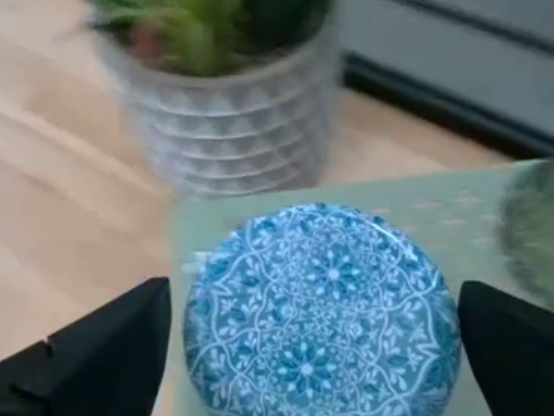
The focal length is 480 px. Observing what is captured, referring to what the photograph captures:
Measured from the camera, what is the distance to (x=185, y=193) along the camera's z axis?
32.2cm

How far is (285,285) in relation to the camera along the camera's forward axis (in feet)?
0.317

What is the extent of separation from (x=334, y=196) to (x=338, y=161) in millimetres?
182

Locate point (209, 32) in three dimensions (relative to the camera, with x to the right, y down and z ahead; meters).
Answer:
(-0.030, -0.078, 0.219)

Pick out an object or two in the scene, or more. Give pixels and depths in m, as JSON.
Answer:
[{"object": "blue holder", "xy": [320, 333], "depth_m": 0.092}]

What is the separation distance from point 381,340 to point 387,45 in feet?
1.403

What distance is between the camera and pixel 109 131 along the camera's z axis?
36.0 centimetres

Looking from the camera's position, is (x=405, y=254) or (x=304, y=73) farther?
(x=304, y=73)

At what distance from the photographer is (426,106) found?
36.3 centimetres

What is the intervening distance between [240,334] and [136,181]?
0.263 m

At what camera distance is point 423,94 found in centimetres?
36.4

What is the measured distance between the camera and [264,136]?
0.269 m

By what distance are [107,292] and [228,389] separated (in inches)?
8.81

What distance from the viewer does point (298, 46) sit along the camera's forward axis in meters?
0.240

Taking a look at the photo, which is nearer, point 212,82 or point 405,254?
point 405,254

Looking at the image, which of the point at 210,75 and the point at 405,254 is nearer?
the point at 405,254

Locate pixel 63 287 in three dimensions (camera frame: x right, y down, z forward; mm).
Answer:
(-130, 48, 293)

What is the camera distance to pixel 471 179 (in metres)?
0.173
